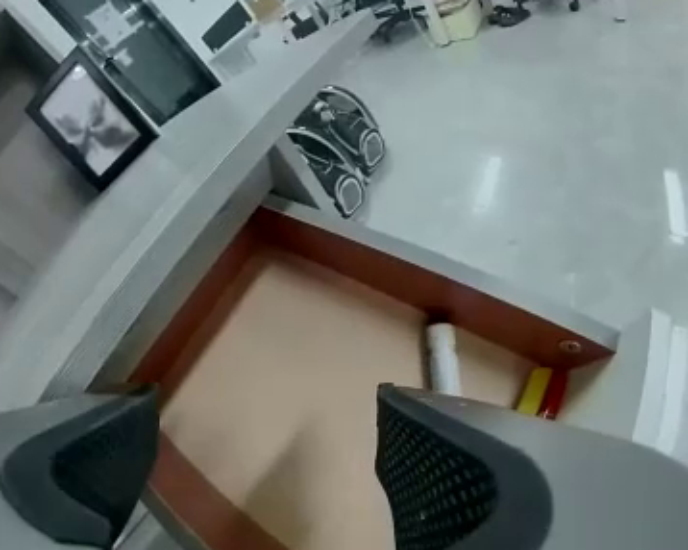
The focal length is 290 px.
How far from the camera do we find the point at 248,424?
17.7cm

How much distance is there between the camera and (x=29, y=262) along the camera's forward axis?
0.281 m

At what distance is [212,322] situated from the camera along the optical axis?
0.210 metres

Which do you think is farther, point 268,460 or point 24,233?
point 24,233

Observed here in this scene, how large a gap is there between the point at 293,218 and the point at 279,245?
0.056 m

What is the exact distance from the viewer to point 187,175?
96mm

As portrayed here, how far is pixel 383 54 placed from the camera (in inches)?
77.21

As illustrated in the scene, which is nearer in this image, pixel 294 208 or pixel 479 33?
pixel 294 208

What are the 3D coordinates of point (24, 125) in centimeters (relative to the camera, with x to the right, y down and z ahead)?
(-46.3, -21.9, 22.7)

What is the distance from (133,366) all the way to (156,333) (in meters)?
0.024

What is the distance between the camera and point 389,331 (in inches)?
7.89

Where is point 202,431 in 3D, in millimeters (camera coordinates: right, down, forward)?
(-91, 112, 174)

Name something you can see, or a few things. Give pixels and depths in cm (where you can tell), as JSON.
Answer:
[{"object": "white marker", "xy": [441, 354], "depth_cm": 17.9}, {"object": "drawer", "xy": [260, 545]}]

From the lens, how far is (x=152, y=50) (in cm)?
202.8

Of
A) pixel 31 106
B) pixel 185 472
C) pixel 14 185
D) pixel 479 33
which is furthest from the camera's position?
pixel 479 33

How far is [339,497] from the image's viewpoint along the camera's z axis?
0.156m

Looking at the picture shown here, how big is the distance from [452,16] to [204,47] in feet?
8.264

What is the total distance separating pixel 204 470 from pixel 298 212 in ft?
0.603
